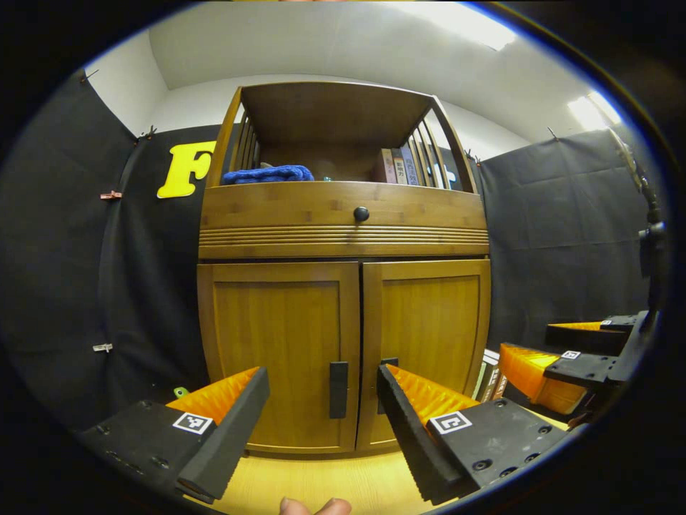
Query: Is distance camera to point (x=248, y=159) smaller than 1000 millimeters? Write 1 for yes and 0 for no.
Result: 1
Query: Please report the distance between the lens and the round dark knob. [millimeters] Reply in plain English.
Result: I'd say 370 millimeters.
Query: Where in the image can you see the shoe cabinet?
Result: (x=343, y=285)
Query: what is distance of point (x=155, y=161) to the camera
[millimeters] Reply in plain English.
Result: Close to 683 millimeters.
